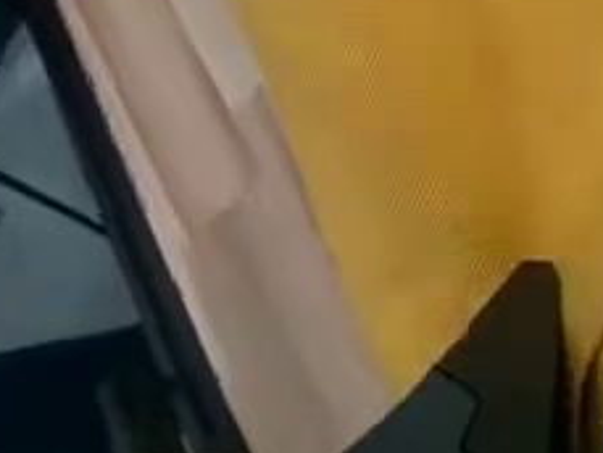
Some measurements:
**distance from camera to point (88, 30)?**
16.9 inches.

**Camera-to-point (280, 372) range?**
12.4 inches.

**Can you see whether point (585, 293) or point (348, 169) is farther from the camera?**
Point (348, 169).

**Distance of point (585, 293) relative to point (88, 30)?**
14.8 inches.

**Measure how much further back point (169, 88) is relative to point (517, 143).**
10.7 inches.

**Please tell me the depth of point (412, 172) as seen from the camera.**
4.7 inches.

